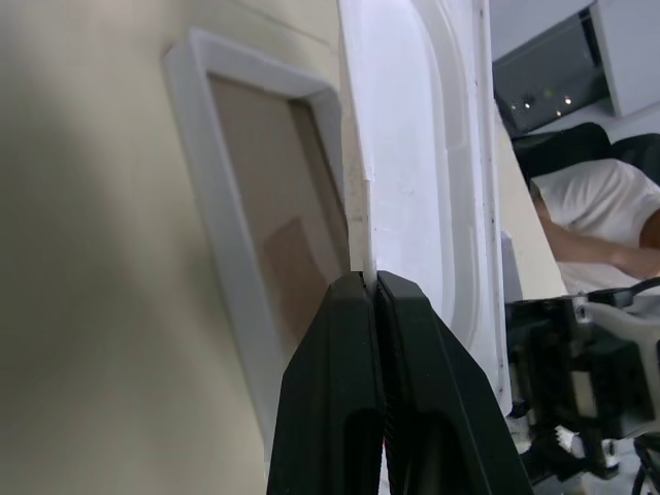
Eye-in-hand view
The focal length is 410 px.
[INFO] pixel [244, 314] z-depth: 15.7 centimeters
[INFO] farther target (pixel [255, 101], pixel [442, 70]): pixel [255, 101]
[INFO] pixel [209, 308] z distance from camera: 14.9 centimeters
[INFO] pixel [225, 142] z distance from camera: 17.8 centimeters
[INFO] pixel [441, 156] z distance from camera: 16.6 centimeters
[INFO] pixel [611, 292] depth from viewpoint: 19.9 centimeters
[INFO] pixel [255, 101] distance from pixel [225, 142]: 3.9 centimeters
